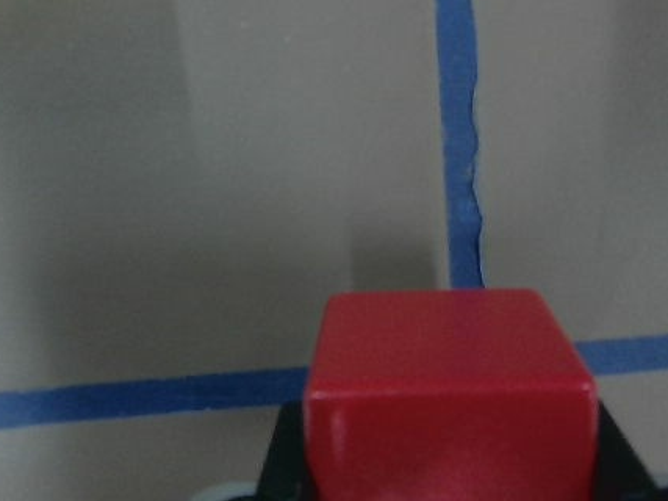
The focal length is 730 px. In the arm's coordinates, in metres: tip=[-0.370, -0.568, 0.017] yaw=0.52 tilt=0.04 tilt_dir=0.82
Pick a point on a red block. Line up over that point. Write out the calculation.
Red block: pixel (452, 401)
Spot straight below the gripper: (439, 438)
Error right in the image ≈ -0.001 m
Error up in the image ≈ 0.024 m
Image right, in the arm's axes = (cos(yaw), sin(yaw)) = (cos(0.52), sin(0.52)) = (0.868, 0.497)
Image up, in the arm's axes = (-sin(yaw), cos(yaw)) = (-0.497, 0.868)
Move = error right · image right + error up · image up = -0.001 · (0.868, 0.497) + 0.024 · (-0.497, 0.868) = (-0.013, 0.020) m
Target = tip + move = (-0.370, -0.568) + (-0.013, 0.020) = (-0.383, -0.548) m
Distance to move = √((-0.013)² + 0.020²) = 0.024 m
Lined up to begin with (within 0.02 m)? 0.024 ≥ 0.02, so no
